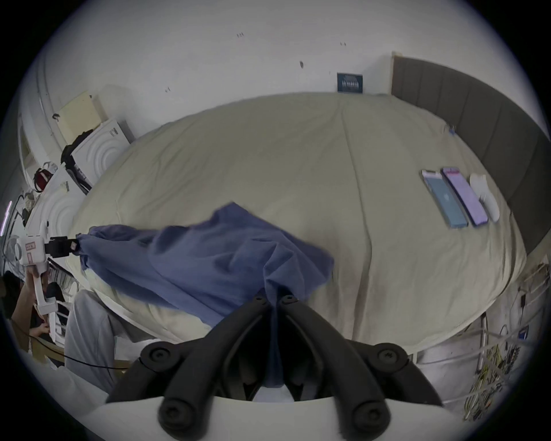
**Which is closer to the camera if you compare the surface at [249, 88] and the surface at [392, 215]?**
surface at [392, 215]

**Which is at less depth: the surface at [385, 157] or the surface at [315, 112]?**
surface at [385, 157]

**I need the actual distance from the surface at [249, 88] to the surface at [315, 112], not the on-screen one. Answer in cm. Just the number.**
70.4

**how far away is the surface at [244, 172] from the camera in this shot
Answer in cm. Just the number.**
30.9

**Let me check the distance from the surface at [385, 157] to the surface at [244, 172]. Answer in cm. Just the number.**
30.0

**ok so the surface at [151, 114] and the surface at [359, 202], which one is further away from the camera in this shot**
surface at [151, 114]

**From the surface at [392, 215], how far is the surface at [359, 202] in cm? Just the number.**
5.5

